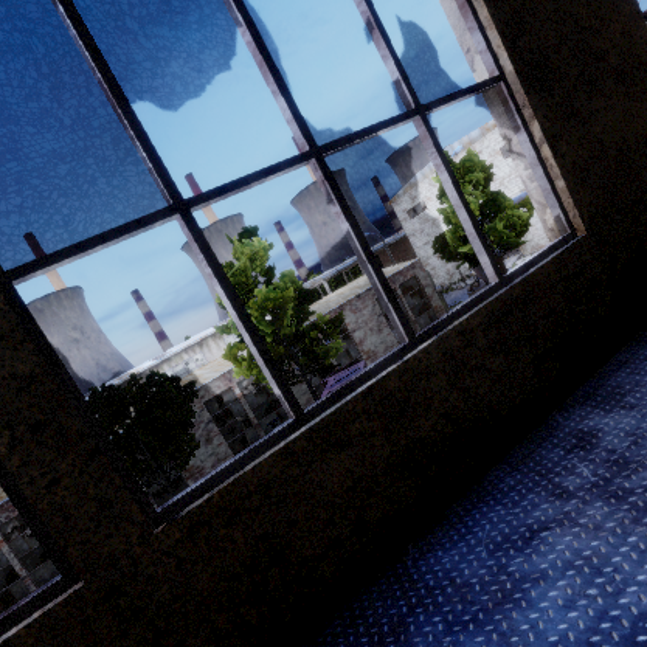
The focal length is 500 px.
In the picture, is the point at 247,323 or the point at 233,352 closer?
the point at 247,323

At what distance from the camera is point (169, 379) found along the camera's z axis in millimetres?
18604

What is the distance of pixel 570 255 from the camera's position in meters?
3.92

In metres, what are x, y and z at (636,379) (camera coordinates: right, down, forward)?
(2.06, 0.40, 3.39)

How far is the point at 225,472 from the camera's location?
94.8 inches

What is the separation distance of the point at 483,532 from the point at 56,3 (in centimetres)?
340

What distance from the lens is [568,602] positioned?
185 cm

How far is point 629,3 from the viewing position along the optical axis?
494 centimetres

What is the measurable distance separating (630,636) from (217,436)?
23.4 meters

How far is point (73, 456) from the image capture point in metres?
2.04

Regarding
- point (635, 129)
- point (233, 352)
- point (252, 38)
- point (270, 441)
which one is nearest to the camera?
point (270, 441)

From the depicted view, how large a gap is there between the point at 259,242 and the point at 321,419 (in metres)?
18.5

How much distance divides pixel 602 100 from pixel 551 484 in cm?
337

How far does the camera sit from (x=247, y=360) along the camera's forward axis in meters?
18.9

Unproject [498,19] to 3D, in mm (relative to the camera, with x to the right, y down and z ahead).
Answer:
(1246, -2150, 4032)

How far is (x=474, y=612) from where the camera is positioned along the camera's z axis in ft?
6.62

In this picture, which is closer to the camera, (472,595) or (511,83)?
(472,595)

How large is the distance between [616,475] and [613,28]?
4.04m

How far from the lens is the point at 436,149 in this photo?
357cm

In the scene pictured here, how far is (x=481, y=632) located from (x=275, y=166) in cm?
253

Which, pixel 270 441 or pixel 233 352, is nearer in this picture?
pixel 270 441

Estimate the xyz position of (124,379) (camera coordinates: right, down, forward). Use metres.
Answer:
(-17.64, 5.15, 42.52)

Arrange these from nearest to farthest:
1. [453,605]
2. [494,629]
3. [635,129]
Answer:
1. [494,629]
2. [453,605]
3. [635,129]
